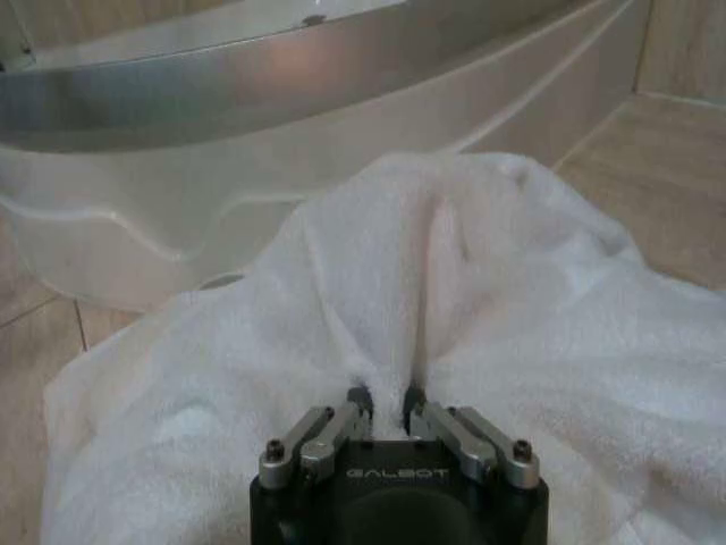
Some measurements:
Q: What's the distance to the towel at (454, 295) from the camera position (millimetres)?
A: 232 millimetres
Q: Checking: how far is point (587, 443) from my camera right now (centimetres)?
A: 18.0 centimetres
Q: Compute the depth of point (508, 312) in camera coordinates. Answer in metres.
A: 0.240 metres
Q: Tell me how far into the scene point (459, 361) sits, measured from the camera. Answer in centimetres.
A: 23.4 centimetres
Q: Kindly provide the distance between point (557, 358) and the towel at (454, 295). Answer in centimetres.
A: 6.6 centimetres
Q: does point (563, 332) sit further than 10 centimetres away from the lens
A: yes
